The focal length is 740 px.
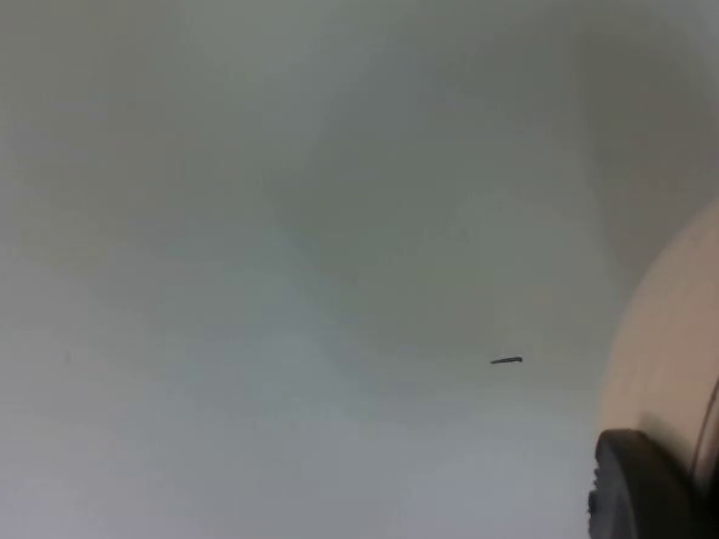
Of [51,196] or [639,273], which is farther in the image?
[639,273]

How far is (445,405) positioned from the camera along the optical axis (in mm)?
249

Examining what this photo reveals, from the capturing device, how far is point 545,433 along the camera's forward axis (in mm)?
254

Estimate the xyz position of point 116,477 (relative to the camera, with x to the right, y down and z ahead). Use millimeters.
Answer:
(-78, 67, 240)

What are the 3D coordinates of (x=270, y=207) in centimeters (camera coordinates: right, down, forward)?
(-2.8, -2.0, 23.3)

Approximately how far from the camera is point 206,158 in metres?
0.229

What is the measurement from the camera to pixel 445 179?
238mm

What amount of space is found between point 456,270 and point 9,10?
154 millimetres

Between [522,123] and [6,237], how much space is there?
163 mm

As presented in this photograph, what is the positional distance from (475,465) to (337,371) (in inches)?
2.30

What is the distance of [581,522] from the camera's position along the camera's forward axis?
260 millimetres

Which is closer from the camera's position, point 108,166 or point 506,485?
point 108,166

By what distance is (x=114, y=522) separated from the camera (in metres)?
0.242

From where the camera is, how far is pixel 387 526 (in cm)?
25.3

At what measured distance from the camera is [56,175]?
22.5cm

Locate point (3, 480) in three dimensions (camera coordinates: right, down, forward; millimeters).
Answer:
(-113, 67, 236)

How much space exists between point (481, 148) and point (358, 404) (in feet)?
0.304

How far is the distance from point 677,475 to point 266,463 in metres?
0.166

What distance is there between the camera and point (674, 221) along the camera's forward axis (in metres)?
0.246

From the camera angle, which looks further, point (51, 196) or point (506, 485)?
point (506, 485)

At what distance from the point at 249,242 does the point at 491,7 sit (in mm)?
104
